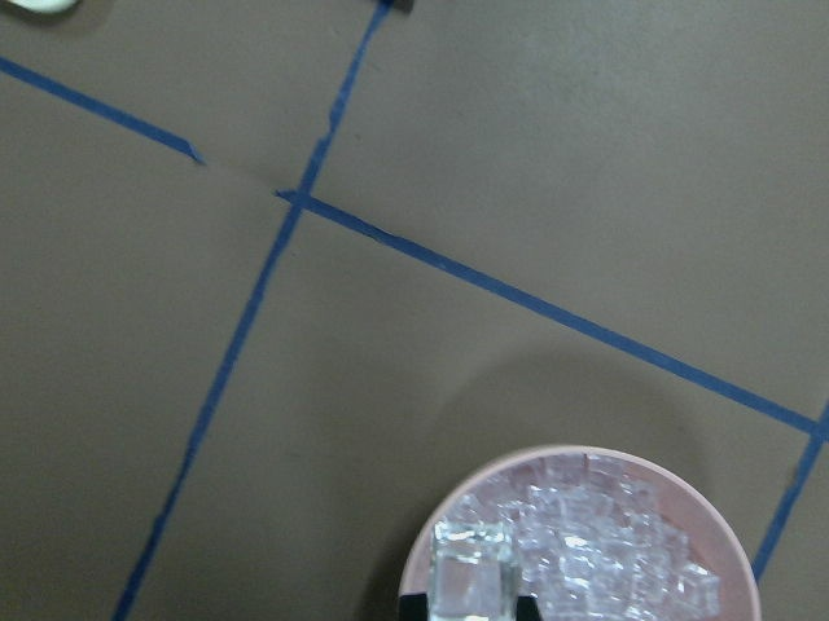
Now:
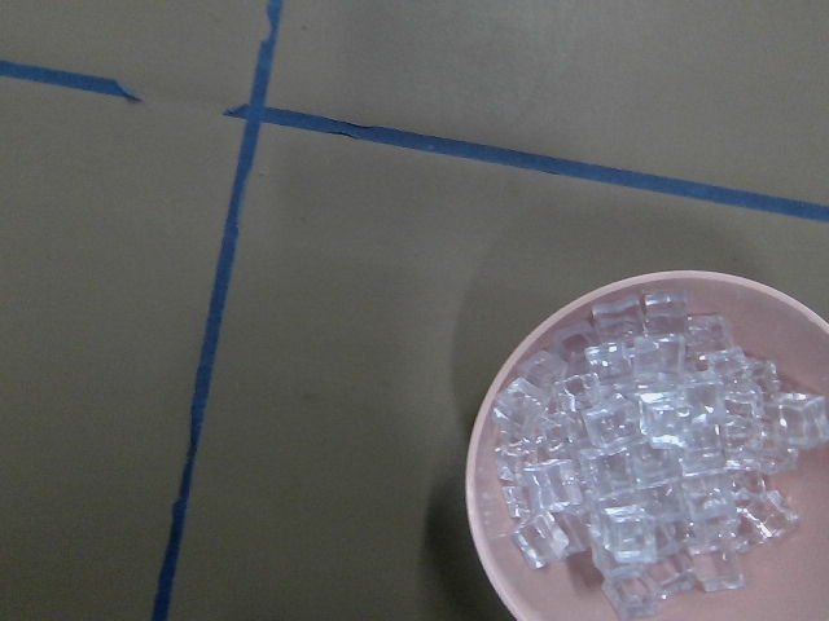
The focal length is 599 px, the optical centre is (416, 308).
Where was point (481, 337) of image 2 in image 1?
[449, 439]
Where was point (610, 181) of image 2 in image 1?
[592, 334]
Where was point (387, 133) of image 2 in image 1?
[410, 246]
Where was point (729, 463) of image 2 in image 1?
[630, 610]
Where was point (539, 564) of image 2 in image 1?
out of view
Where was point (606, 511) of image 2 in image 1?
out of view
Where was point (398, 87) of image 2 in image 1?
[429, 208]
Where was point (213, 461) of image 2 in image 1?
[193, 488]
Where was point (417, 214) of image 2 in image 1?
[420, 320]
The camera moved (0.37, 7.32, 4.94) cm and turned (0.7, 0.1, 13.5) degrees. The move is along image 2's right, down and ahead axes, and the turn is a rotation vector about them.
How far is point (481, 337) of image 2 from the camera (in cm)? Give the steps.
Same point in image 1: (449, 439)
Lens distortion: small
With the camera's turn undone = (449, 439) rotated by (-0.7, -0.1, -13.5) degrees = (479, 435)
Shift in y = 435 − 337 = 98 px
Pixels from centre = 435 − 308 = 127 px
Depth = (focal length × move down − pixels from centre × move ahead) ÷ shift = (599 × 7.32 − 127 × 4.94) ÷ 98 = (4384.68 − 627.38) ÷ 98 = 3757.3 ÷ 98 = 38.3 cm
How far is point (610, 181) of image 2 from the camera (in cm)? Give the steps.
Same point in image 1: (592, 334)
Lens distortion: small
With the camera's turn undone = (592, 334) rotated by (-0.7, -0.1, -13.5) degrees = (593, 300)
Shift in y = 300 − 181 = 119 px
Pixels from centre = 300 − 308 = -8 px
Depth = (focal length × move down − pixels from centre × move ahead) ÷ shift = (599 × 7.32 − (-8) × 4.94) ÷ 119 = (4384.68 − (-39.52)) ÷ 119 = 4424.2 ÷ 119 = 37.2 cm
